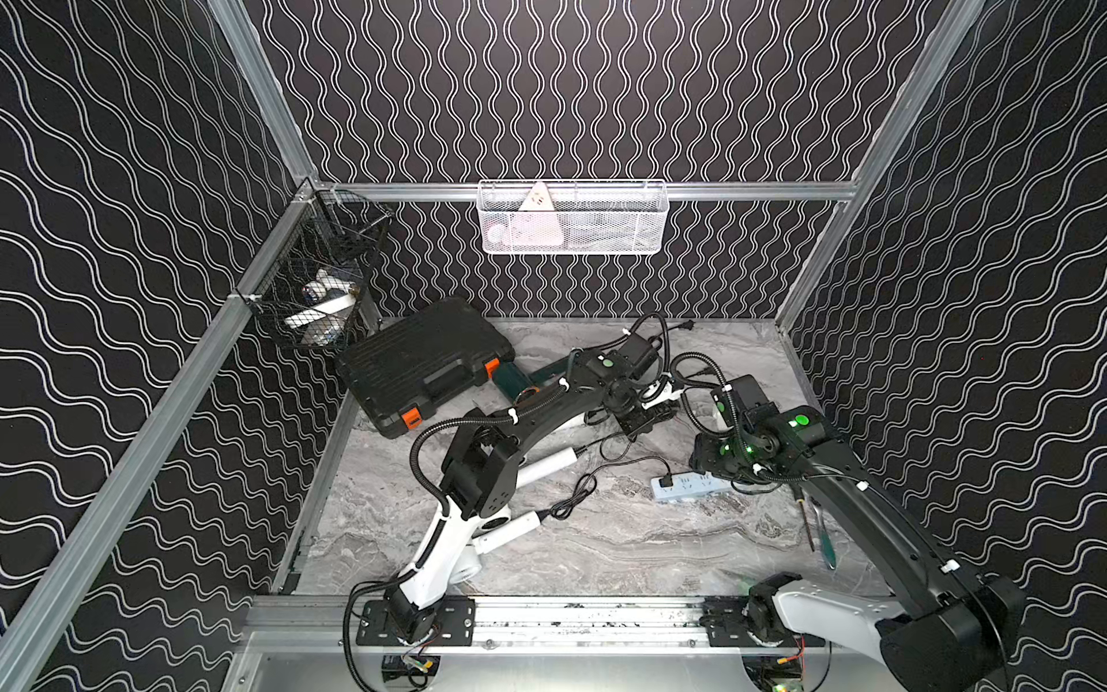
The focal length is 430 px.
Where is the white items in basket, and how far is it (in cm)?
(332, 300), 77.9 cm
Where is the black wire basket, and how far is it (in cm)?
(308, 292), 85.2 cm
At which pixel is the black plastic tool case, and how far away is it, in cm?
(400, 372), 102.9 cm
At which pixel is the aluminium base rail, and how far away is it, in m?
(274, 623), 0.761 m
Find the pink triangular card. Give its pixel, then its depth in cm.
(537, 219), 93.3 cm
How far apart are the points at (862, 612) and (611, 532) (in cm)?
43.4
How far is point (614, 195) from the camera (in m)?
0.935
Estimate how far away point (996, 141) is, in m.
0.653
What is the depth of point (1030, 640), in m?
0.591
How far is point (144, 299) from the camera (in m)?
0.564
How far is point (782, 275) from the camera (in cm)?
115.0
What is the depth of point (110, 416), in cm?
52.0
